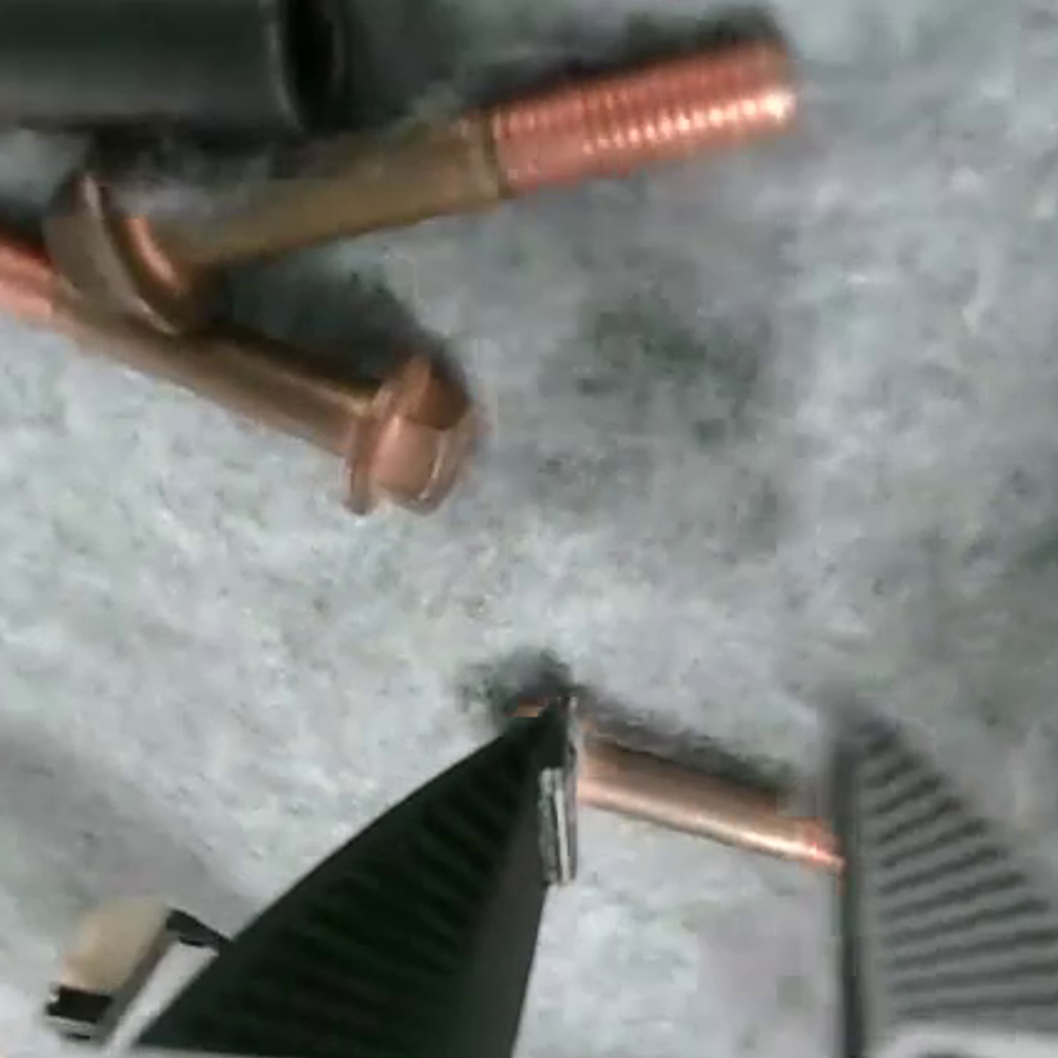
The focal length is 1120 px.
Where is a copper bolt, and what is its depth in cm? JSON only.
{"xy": [703, 103], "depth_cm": 10.4}
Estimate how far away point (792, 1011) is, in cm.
20.4
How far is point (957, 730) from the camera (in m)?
0.154
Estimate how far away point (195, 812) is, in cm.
19.8
